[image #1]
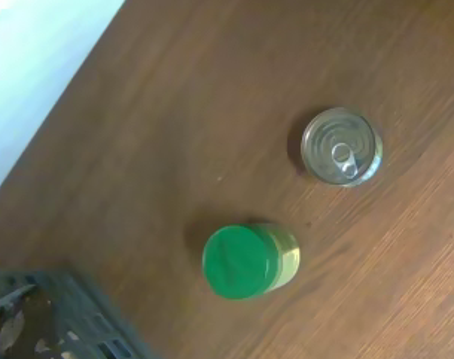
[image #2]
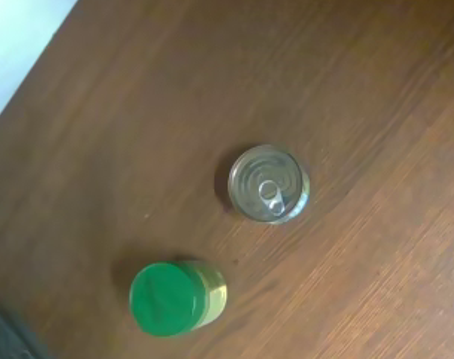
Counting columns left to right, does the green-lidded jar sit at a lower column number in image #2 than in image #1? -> yes
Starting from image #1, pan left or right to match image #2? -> right
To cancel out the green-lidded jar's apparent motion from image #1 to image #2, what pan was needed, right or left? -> left
